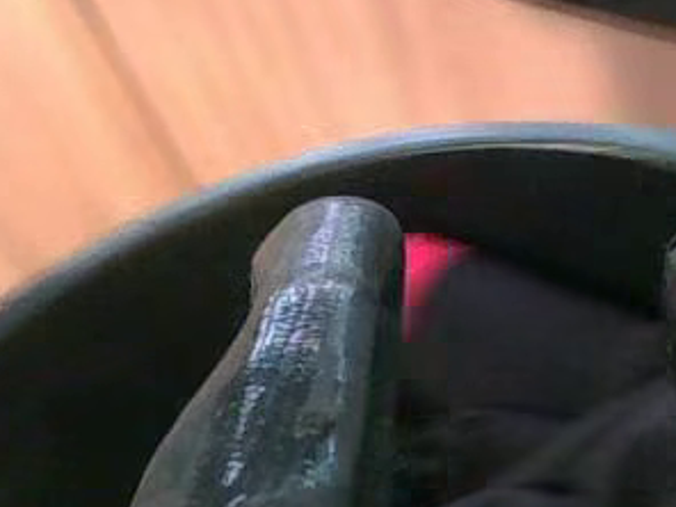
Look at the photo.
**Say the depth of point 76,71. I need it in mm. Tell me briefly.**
From the viewpoint of this photo, point 76,71 is 1099 mm away.

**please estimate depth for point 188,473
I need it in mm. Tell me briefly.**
The distance from the camera to point 188,473 is 64 mm.

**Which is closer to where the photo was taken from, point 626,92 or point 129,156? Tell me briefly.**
Of point 626,92 and point 129,156, the one in front from the camera's view is point 626,92.

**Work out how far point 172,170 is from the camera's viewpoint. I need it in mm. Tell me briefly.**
The range from the camera to point 172,170 is 1200 mm.

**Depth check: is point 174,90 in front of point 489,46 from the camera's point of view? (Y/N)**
N.

